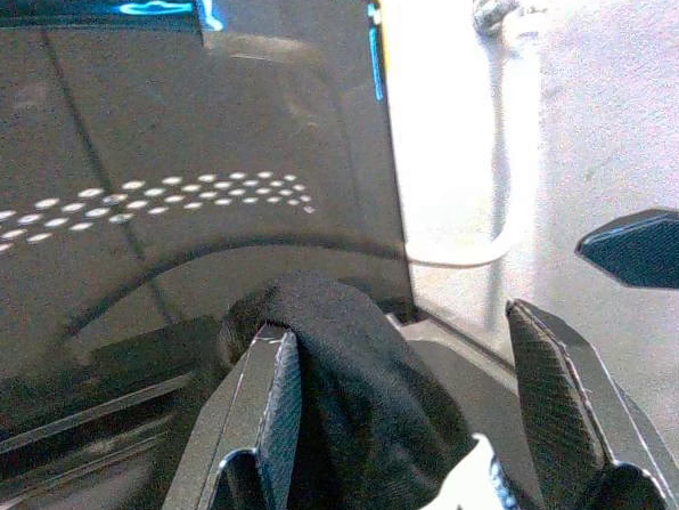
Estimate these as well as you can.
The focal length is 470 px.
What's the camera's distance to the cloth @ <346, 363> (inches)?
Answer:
I'd estimate 4.1 in.
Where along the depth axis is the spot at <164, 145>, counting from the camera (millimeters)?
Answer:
Estimated at 294 mm.
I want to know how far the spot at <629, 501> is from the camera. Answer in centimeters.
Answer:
Maybe 6.4 cm.
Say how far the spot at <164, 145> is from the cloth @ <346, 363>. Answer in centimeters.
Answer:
Somewhere around 24.0 cm.
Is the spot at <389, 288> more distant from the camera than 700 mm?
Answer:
no
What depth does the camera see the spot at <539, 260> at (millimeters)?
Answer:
Approximately 690 mm.
